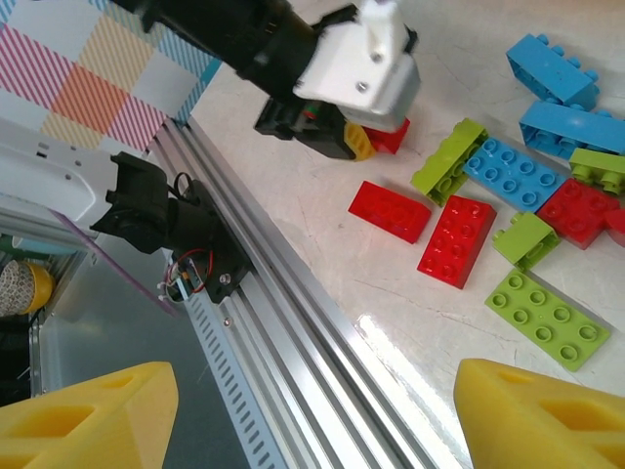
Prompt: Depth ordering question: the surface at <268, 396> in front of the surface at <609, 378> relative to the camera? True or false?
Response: false

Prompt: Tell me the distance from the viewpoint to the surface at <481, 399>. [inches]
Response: roughly 3.1 in

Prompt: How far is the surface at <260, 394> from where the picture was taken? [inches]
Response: roughly 15.0 in

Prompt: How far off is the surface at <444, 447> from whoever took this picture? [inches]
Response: roughly 10.4 in

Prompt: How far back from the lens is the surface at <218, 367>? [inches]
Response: roughly 17.0 in

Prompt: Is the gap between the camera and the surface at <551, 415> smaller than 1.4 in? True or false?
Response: false

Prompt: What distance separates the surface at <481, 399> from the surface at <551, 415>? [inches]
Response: roughly 0.7 in

